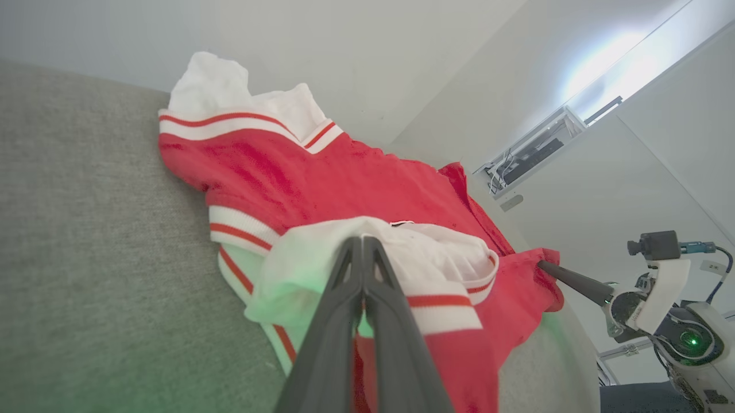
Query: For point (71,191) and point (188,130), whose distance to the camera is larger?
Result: Point (188,130).
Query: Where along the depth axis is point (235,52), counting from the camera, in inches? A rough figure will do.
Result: 13 in.
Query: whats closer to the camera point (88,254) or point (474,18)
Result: Point (88,254).
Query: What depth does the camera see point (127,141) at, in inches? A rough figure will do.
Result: 6 in.
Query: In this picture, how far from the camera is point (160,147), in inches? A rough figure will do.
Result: 6 in.
